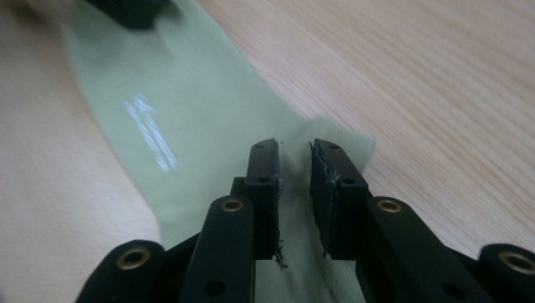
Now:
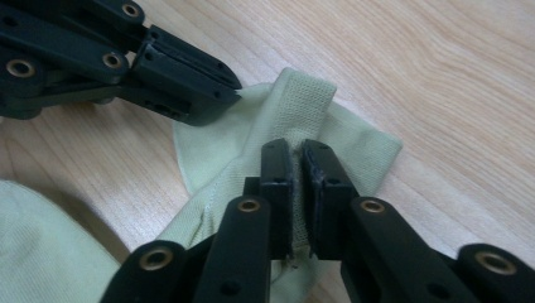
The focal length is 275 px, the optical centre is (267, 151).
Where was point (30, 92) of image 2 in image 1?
moved
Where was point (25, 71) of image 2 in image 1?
moved
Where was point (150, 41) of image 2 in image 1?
moved
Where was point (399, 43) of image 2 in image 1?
out of view
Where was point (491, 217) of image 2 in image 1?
[472, 24]
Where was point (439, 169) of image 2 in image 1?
out of view
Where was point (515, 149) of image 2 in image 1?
out of view
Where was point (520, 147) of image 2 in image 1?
out of view
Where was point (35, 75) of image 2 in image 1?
out of view
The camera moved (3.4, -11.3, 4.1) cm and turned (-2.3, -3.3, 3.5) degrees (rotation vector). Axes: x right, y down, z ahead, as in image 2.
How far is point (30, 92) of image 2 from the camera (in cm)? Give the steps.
In image 1: it moved, so can't triangulate
Estimated depth ≈ 7.0 cm
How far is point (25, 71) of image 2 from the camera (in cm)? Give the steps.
In image 1: it moved, so can't triangulate
Estimated depth ≈ 7.0 cm
